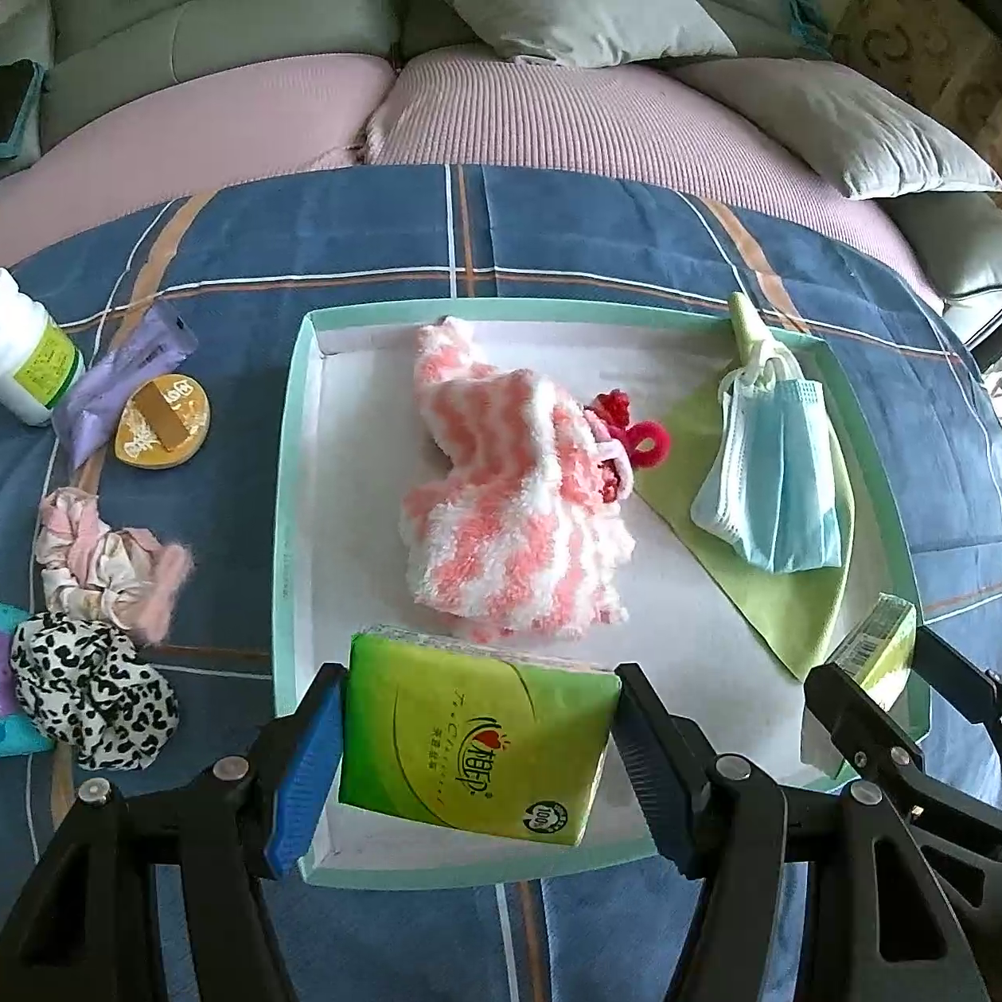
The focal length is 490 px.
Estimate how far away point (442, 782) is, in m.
0.104
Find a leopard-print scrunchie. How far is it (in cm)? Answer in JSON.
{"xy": [97, 693], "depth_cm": 13.8}
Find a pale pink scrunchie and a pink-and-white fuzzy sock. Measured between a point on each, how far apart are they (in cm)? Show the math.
Pale pink scrunchie: at (105, 558), depth ≈ 16.7 cm
Pink-and-white fuzzy sock: at (509, 494), depth ≈ 14.4 cm
Offset across the image ≈ 17.1 cm
Depth offset = 16.7 - 14.4 = 2.3 cm
Straight-line distance = √(offset across the image² + depth offset²) = √(17.1² + 2.3²) = 17.3 cm
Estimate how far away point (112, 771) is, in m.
0.154
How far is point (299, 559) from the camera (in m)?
0.178
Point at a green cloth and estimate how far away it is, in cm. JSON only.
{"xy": [780, 614], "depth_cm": 19.3}
